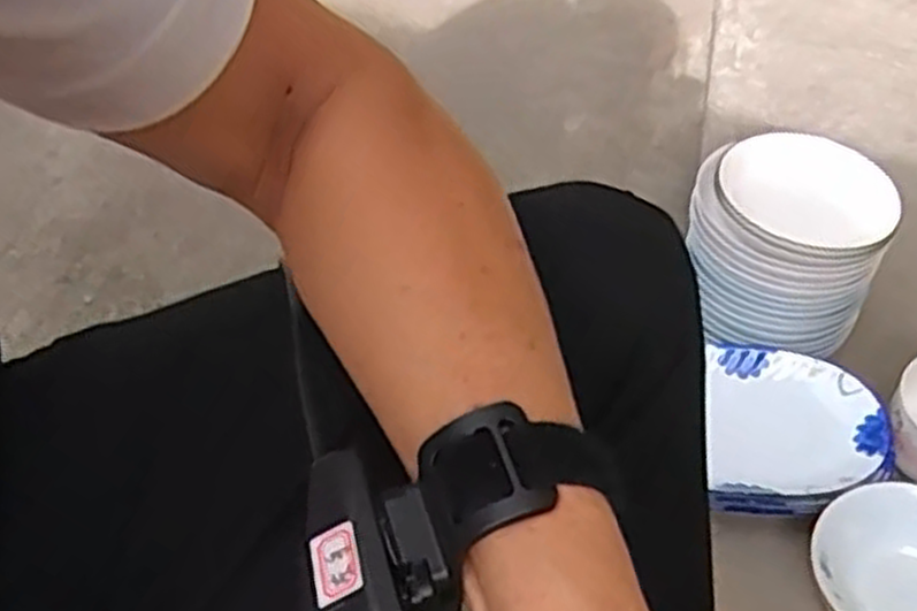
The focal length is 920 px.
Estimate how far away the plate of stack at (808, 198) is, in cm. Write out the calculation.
Edges: (719, 165), (901, 215)
Real span ≈ 18.6 cm
Apparent span = √((901 − 719)² + (215 − 165)²) = 189 px
Distance from the camera = focal length × real span / apparent span = 920 × 18.6 / 189 = 90.5 cm
